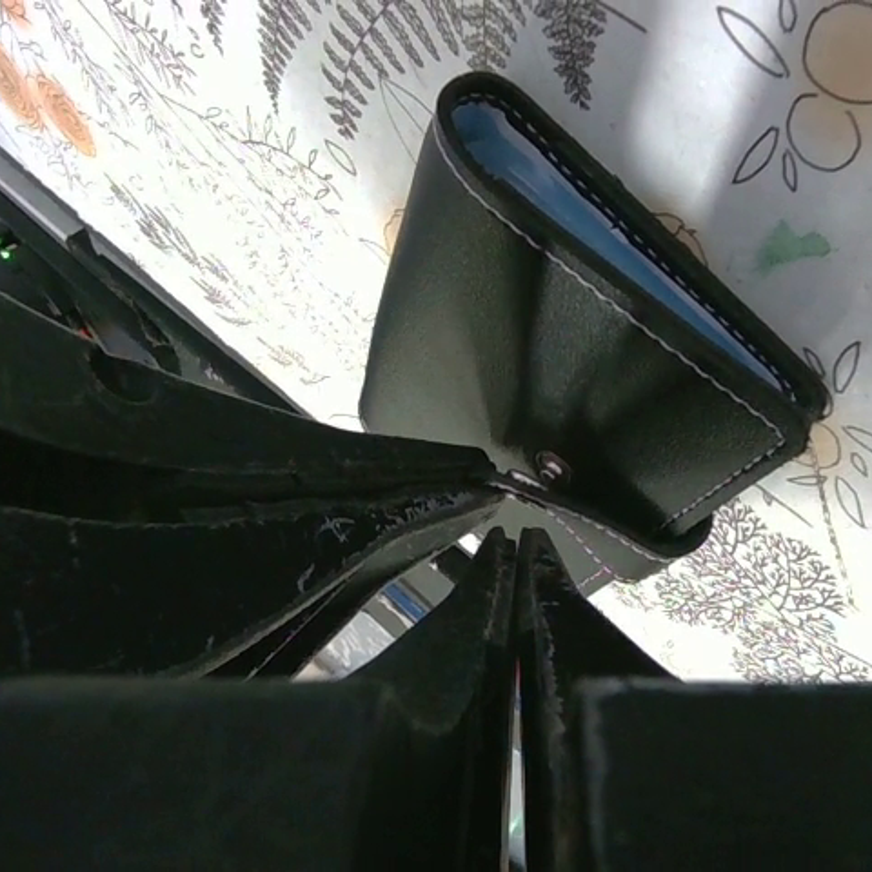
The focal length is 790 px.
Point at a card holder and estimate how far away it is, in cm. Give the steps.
Location: (569, 353)
Edge pixels: (403, 222), (713, 507)
Apparent size = √((713 − 403)² + (507 − 222)²) = 421 px
True size ≈ 7.0 cm
Distance = focal length × true size / apparent size = 790 × 7.0 / 421 = 13.1 cm
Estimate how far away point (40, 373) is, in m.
0.081
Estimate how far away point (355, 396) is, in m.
0.243
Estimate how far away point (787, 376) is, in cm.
11.7
